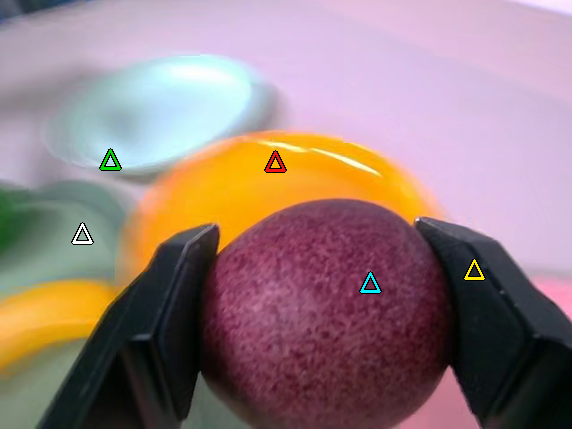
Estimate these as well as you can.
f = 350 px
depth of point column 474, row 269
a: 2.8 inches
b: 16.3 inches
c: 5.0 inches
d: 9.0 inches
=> a: 2.8 inches
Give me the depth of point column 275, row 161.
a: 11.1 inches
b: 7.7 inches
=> a: 11.1 inches
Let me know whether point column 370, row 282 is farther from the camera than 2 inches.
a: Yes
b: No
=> a: Yes
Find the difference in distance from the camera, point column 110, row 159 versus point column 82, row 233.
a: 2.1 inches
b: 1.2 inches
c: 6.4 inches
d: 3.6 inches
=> a: 2.1 inches
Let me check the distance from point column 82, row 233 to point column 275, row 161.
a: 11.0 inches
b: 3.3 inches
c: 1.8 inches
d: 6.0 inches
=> d: 6.0 inches
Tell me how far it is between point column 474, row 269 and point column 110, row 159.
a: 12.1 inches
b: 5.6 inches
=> a: 12.1 inches
